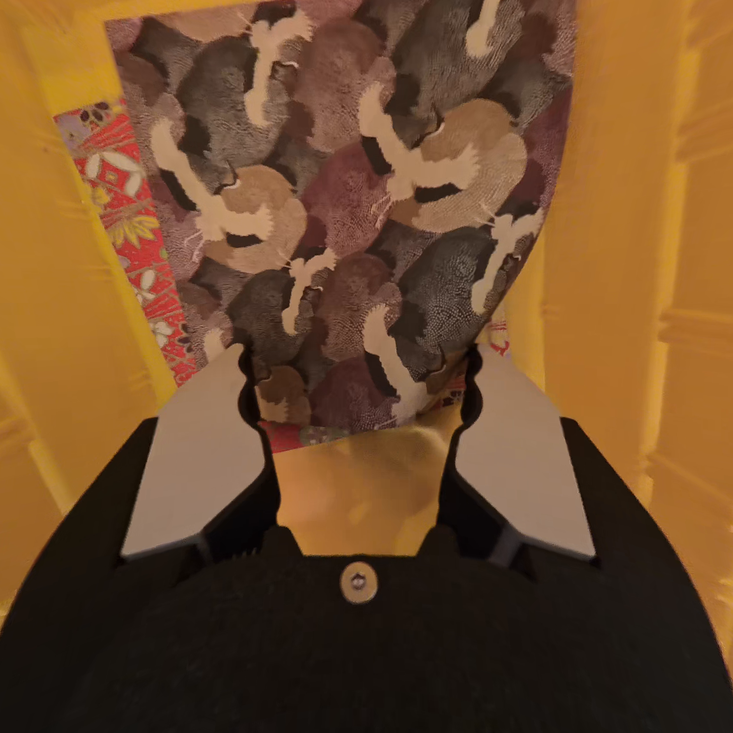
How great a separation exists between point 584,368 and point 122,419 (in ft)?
0.616

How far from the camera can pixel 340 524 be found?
0.555 ft

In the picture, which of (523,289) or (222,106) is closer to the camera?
(222,106)

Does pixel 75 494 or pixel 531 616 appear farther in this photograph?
pixel 75 494

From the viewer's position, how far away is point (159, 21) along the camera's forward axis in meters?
0.098

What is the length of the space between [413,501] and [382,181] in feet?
0.484

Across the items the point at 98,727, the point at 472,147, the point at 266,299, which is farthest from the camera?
the point at 266,299

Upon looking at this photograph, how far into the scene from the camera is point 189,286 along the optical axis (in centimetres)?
12.3

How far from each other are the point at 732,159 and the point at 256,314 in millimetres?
136

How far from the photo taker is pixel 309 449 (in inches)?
6.20

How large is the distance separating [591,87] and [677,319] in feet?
0.250

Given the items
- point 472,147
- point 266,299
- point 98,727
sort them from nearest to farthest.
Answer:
1. point 98,727
2. point 472,147
3. point 266,299

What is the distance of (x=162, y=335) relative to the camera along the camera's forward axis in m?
0.138

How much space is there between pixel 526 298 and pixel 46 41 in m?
0.204

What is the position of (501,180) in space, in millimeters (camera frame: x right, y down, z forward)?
(42, -57, 97)

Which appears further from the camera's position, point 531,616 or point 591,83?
point 591,83

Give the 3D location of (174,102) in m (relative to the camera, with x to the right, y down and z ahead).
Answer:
(-0.063, -0.086, 0.101)

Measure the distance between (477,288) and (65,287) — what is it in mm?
148

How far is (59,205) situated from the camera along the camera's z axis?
11.5 centimetres

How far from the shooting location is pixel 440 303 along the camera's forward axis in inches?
4.33

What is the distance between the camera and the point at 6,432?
92 millimetres

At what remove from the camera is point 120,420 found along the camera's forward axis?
0.129 m

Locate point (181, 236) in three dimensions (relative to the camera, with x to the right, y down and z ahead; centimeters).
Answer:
(-7.0, -5.0, 11.8)
